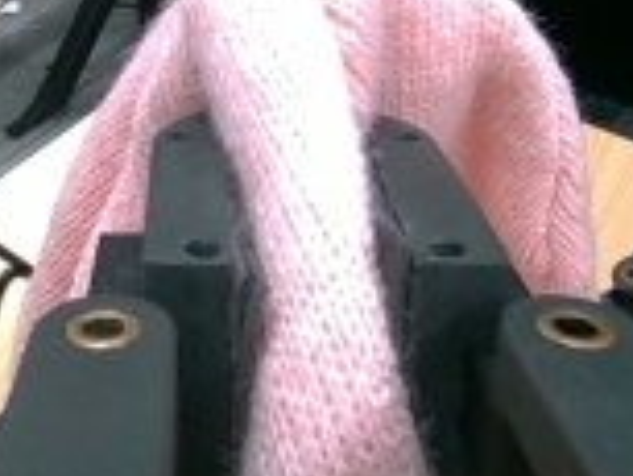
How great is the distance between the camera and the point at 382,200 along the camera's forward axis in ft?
0.31

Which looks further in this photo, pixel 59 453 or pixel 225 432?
pixel 225 432

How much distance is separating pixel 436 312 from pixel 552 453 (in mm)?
19

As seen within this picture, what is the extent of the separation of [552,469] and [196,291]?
32 mm

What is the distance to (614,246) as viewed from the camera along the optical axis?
0.49m

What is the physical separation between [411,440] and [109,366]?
30 millimetres

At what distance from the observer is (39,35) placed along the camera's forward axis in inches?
63.20

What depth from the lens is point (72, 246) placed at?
0.453ft

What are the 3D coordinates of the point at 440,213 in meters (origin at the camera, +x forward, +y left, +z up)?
(0.090, -0.012, 0.003)

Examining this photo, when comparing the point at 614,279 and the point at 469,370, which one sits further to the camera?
the point at 614,279

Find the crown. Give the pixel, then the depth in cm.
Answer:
(312,324), 8.4 cm

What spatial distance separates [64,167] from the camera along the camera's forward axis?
1.622ft

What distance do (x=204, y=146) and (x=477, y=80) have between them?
0.160ft

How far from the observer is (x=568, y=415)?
0.07 metres

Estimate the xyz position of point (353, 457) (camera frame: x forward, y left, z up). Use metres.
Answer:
(0.082, -0.003, -0.019)

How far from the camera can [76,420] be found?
6.2 cm

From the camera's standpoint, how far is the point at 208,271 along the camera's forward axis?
0.08m

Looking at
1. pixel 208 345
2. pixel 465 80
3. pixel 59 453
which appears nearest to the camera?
pixel 59 453
